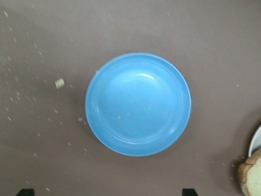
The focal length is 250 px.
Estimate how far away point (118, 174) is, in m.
0.519
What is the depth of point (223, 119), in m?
0.502
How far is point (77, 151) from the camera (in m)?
0.506
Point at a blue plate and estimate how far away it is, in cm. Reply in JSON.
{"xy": [138, 103], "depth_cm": 48.3}
